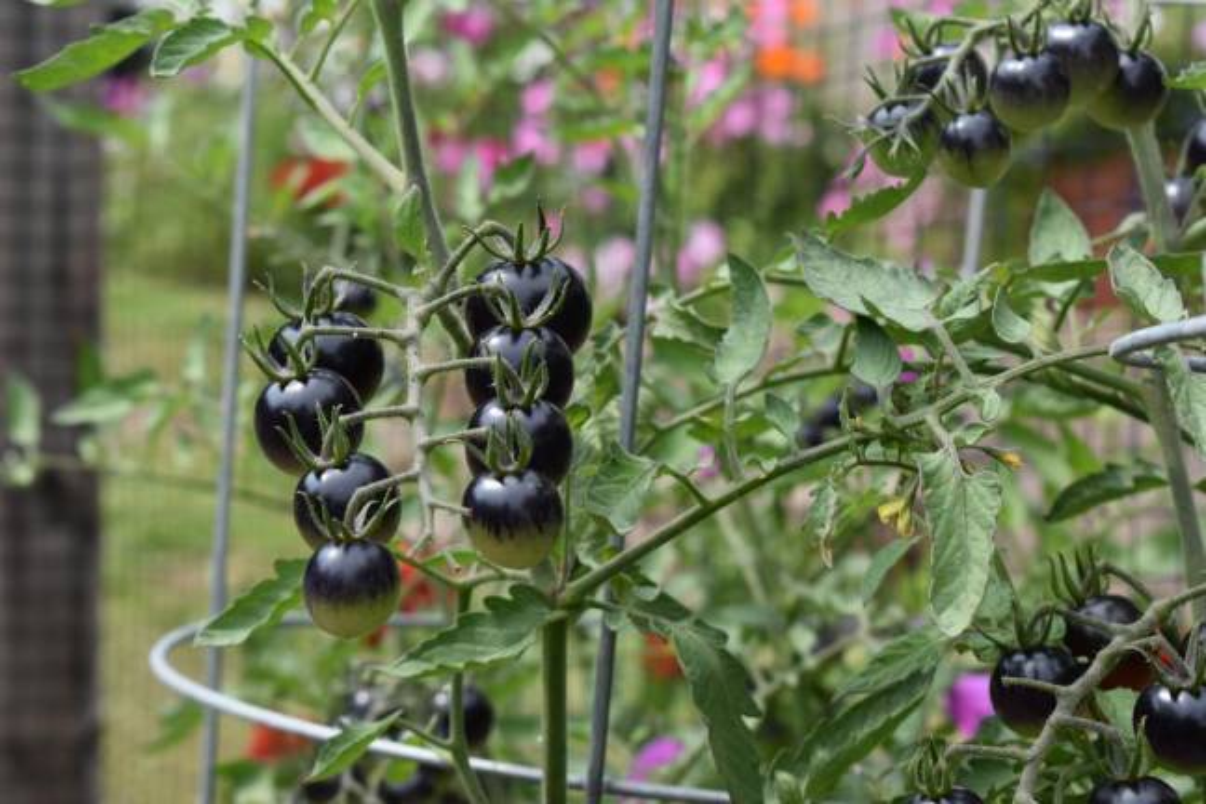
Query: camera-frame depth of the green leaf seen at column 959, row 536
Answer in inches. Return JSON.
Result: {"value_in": 26.0}
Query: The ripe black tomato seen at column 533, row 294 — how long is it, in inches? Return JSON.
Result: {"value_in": 1.3}
